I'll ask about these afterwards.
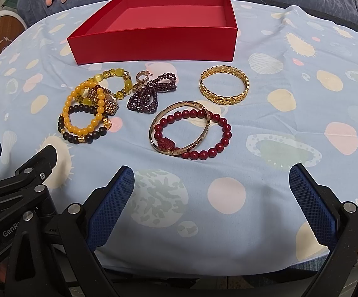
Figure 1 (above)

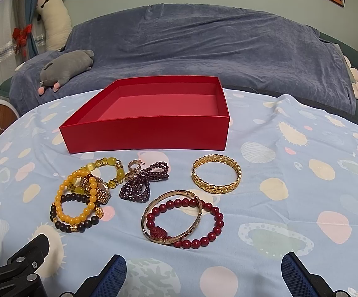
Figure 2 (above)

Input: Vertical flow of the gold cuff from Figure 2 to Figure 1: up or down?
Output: up
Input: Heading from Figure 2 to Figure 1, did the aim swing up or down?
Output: down
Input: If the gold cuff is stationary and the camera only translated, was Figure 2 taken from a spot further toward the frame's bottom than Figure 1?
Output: no
